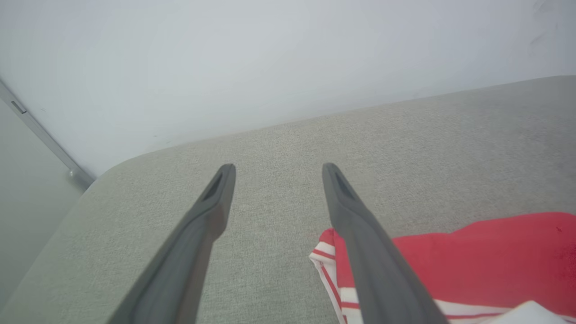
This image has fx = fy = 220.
<question>The spot at x=146, y=102 is how far from the camera? Roughly is fine. Tell me briefly.</question>
<answer>22in from the camera.</answer>
<question>Is the spot at x=375, y=186 farther from the camera than the spot at x=357, y=249, or is it the other way around? Answer in a sentence.</question>
<answer>The spot at x=375, y=186 is farther.</answer>
<question>Can you tell me which is farther away, the spot at x=62, y=161 or the spot at x=297, y=162? Tell me briefly.</question>
<answer>Probably the spot at x=62, y=161.</answer>
<question>Distance between the spot at x=357, y=249 and the spot at x=164, y=258 please
Roughly is fine. Answer in a sentence.</question>
<answer>They're about 2in apart.</answer>
<question>What's the range from the camera to the spot at x=492, y=107? Roughly is fine. Answer in a sentence.</question>
<answer>It's about 15in away.</answer>
